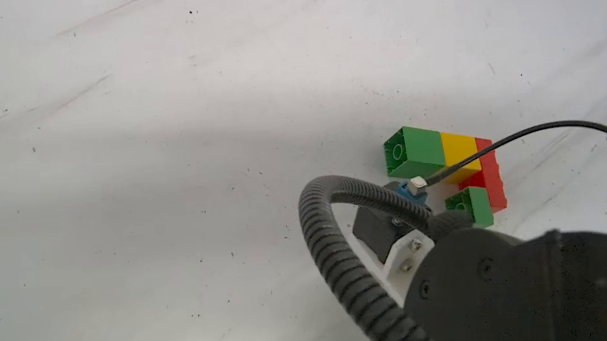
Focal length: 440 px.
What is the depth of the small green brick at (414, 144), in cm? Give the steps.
Real size ≈ 3.9 cm
Edge pixels: (413, 127), (416, 175)
Apparent size = sqrt((416 - 413)^2 + (175 - 127)^2) = 48 px
Depth = focal length * real size / apparent size = 440 * 3.9 / 48 = 35.8 cm
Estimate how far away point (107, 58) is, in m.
0.343
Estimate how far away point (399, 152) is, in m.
0.384
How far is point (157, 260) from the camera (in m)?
0.306
